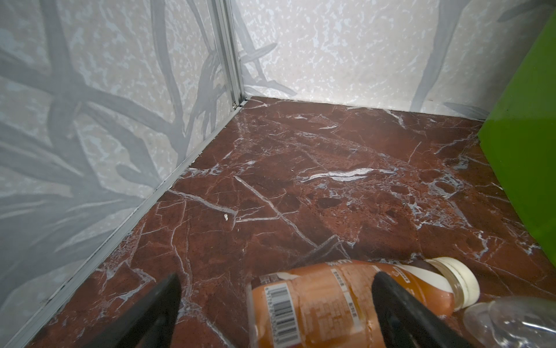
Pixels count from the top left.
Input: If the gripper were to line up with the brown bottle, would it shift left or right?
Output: Right, no doubt.
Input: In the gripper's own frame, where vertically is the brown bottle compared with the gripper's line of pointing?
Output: It's 0.9 inches down.
